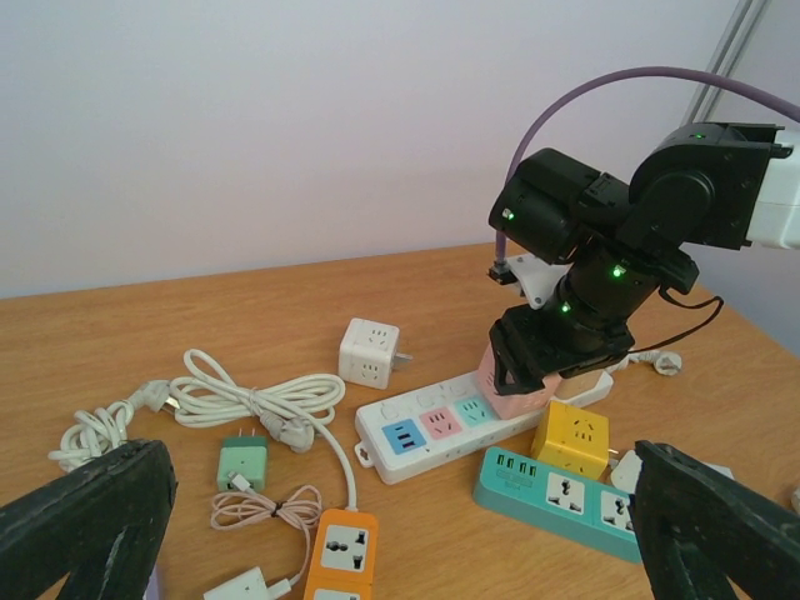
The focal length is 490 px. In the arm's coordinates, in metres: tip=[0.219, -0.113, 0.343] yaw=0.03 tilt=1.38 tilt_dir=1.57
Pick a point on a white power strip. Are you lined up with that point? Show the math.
White power strip: at (413, 431)
Spot straight below the gripper: below the picture
Offset right in the picture ≈ 0.052 m
Offset up in the picture ≈ 0.249 m
Picture right, in the arm's axes = (cos(yaw), sin(yaw)) = (cos(0.03), sin(0.03)) = (1.000, 0.030)
Picture up, in the arm's axes = (-sin(yaw), cos(yaw)) = (-0.030, 1.000)
Move = offset right × picture right + offset up × picture up = 0.052 × (1.000, 0.030) + 0.249 × (-0.030, 1.000) = (0.045, 0.251) m
New position = tip + move = (0.219, -0.113) + (0.045, 0.251) = (0.264, 0.138) m
Distance to move = √(0.045² + 0.251²) = 0.255 m
Lined up (within 0.02 m)? 0.255 ≥ 0.02, so no
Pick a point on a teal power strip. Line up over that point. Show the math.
Teal power strip: at (551, 499)
Spot straight below the gripper: below the picture
Offset right in the picture ≈ 0.179 m
Offset up in the picture ≈ 0.187 m
Picture right, in the arm's axes = (cos(yaw), sin(yaw)) = (cos(0.03), sin(0.03)) = (1.000, 0.030)
Picture up, in the arm's axes = (-sin(yaw), cos(yaw)) = (-0.030, 1.000)
Move = offset right × picture right + offset up × picture up = 0.179 × (1.000, 0.030) + 0.187 × (-0.030, 1.000) = (0.173, 0.192) m
New position = tip + move = (0.219, -0.113) + (0.173, 0.192) = (0.392, 0.079) m
Distance to move = √(0.173² + 0.192²) = 0.258 m
Lined up to begin with (within 0.02 m)? 0.258 ≥ 0.02, so no
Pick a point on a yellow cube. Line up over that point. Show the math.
Yellow cube: at (570, 443)
Spot straight below the gripper: below the picture
Offset right in the picture ≈ 0.197 m
Offset up in the picture ≈ 0.227 m
Picture right, in the arm's axes = (cos(yaw), sin(yaw)) = (cos(0.03), sin(0.03)) = (1.000, 0.030)
Picture up, in the arm's axes = (-sin(yaw), cos(yaw)) = (-0.030, 1.000)
Move = offset right × picture right + offset up × picture up = 0.197 × (1.000, 0.030) + 0.227 × (-0.030, 1.000) = (0.190, 0.233) m
New position = tip + move = (0.219, -0.113) + (0.190, 0.233) = (0.409, 0.120) m
Distance to move = √(0.190² + 0.233²) = 0.301 m
Lined up to begin with (within 0.02 m)? 0.301 ≥ 0.02, so no
